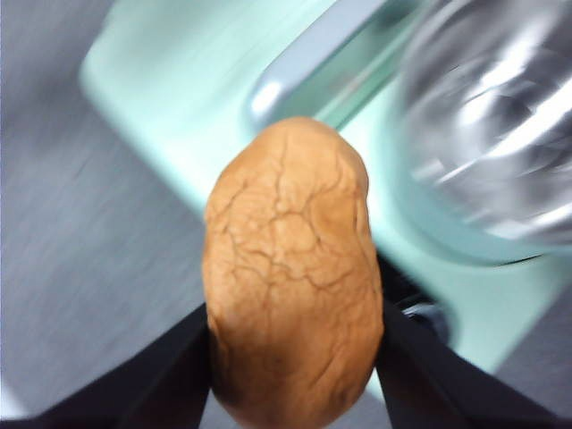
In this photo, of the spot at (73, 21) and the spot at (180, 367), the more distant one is the spot at (73, 21).
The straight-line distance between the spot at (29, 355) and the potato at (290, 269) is 0.33 m.
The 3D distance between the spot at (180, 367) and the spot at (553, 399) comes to 0.32 m.
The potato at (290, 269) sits 0.10 m from the camera.
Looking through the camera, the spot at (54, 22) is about 0.40 m away.
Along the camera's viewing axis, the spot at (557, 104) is 0.20 m out.
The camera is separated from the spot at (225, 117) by 0.27 m.
